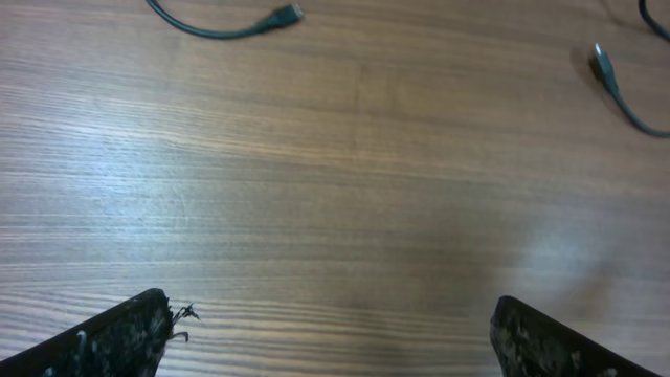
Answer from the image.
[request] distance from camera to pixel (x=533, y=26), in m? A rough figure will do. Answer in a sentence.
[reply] Pixel (x=533, y=26) sits 0.36 m from the camera.
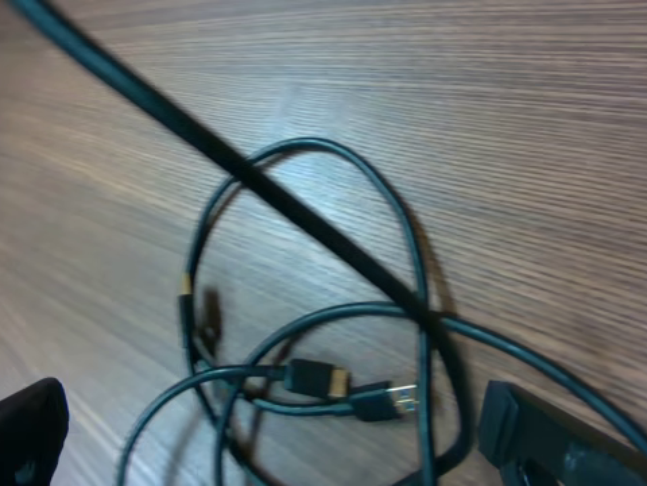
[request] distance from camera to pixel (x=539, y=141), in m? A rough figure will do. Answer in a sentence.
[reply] Pixel (x=539, y=141) sits 0.19 m from the camera.
